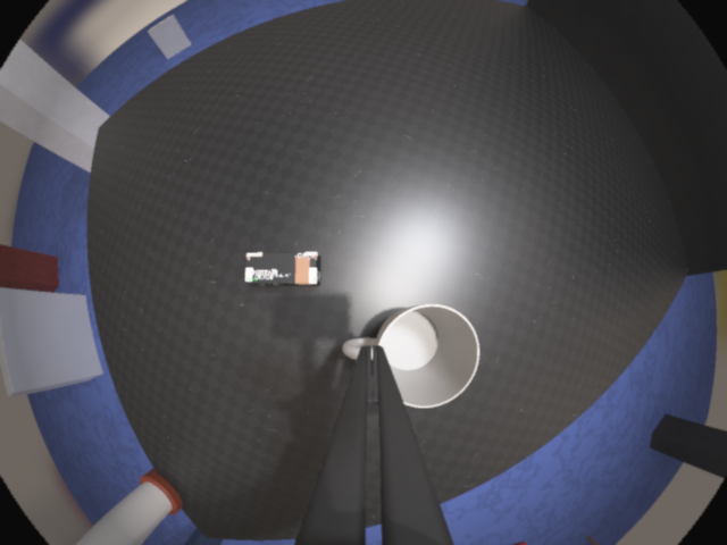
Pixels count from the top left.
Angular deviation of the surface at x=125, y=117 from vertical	90 deg
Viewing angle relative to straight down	6 deg
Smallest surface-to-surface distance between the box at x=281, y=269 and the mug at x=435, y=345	2.5 inches
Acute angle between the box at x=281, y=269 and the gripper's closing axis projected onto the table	1 deg
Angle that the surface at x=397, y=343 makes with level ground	0 deg
